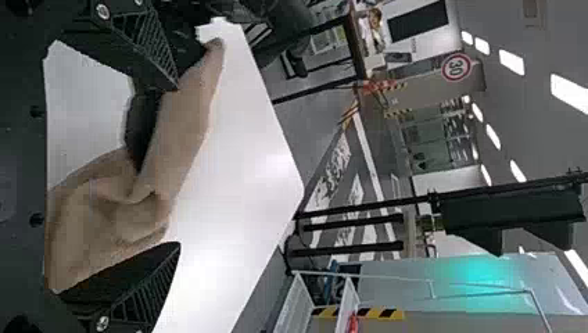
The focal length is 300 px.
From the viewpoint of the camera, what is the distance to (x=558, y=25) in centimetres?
353.8

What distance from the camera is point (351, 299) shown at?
6.957ft

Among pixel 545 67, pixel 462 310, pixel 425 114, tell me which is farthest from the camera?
pixel 425 114

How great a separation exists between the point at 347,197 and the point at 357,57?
2694 mm

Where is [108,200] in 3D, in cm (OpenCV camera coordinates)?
(-21.0, 3.9, 33.1)

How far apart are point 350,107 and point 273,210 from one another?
448.3 cm

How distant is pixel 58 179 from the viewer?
14.43 inches

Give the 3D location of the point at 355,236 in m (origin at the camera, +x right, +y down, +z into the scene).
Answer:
(0.779, 0.973, 4.104)

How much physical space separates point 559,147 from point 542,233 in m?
3.390

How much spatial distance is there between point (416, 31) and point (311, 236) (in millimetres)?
6663

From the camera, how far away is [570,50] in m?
3.426

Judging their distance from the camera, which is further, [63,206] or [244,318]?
[244,318]

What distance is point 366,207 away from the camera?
219.1 cm

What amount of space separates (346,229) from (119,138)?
3548mm

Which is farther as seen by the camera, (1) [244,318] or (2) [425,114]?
(2) [425,114]

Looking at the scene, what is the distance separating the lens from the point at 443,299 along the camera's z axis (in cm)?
215.3

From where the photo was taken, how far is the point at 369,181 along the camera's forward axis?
5457 millimetres

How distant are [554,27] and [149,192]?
4943mm

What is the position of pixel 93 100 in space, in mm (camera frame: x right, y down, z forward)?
(-290, -91, 422)

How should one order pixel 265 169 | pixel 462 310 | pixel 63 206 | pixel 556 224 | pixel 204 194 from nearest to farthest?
pixel 63 206
pixel 204 194
pixel 265 169
pixel 556 224
pixel 462 310

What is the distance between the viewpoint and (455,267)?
239.0cm

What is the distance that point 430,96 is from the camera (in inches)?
278.53

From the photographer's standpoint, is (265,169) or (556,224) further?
(556,224)
